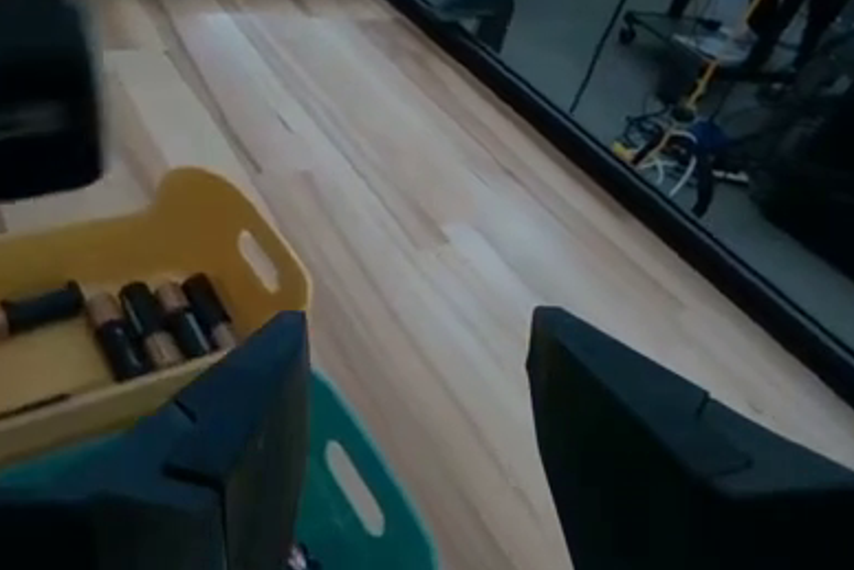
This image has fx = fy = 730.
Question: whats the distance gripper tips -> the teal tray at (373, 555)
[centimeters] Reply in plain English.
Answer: Straight-line range from the fingertips to the teal tray at (373, 555): 14.9 centimeters.

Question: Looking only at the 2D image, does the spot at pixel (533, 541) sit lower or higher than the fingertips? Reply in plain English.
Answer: In the 2D image, the spot at pixel (533, 541) appears lower than the fingertips.

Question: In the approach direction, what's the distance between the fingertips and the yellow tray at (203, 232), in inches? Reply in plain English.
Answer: Looking down the gripper's axis, the fingertips are behind the yellow tray at (203, 232) by 8.2 inches.

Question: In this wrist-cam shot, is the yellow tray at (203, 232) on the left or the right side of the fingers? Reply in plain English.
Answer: In the photo, the yellow tray at (203, 232) is found to the left of the gripper.

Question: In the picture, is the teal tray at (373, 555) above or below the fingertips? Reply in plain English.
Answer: The teal tray at (373, 555) appears below the fingertips in the picture.

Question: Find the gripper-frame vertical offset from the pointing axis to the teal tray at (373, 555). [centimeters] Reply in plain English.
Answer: For the arm to point straight at the teal tray at (373, 555), its up/down shift in gripper coordinates is 12.5 centimeters down.

